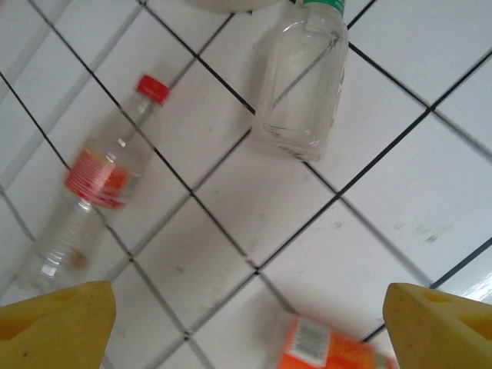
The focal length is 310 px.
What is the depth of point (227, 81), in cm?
30.1
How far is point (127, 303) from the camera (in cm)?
32.3
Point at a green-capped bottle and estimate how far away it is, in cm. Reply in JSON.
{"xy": [302, 84], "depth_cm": 23.0}
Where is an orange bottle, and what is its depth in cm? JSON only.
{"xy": [330, 346], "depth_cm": 21.2}
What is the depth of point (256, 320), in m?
0.28
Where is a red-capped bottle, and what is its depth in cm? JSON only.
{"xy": [92, 192], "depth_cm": 27.5}
